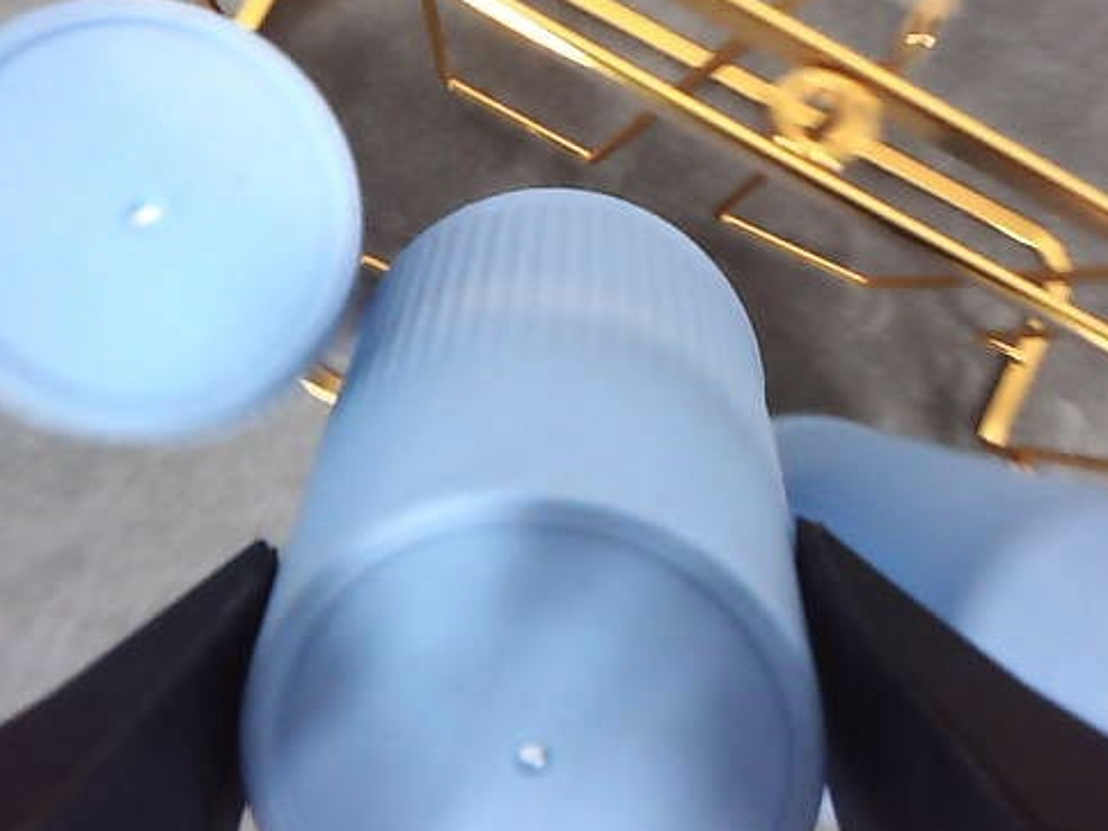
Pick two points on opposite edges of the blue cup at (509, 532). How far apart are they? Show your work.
Actual span ≈ 5.1 cm
Opposite edges: (296, 532), (790, 532)
Apparent span = 790 − 296 = 494 px
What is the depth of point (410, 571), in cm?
9.3
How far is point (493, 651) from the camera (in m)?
0.093
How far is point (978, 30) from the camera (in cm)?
28.5
